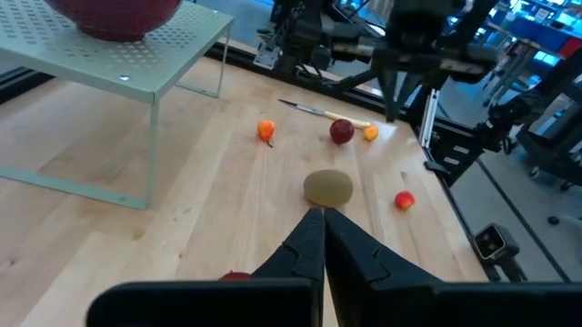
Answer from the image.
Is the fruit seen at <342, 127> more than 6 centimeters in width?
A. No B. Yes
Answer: A
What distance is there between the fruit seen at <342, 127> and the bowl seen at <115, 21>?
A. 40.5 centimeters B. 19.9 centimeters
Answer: A
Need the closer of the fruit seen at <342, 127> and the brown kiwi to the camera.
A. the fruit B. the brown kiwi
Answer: B
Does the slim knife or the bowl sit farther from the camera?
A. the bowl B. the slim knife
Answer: B
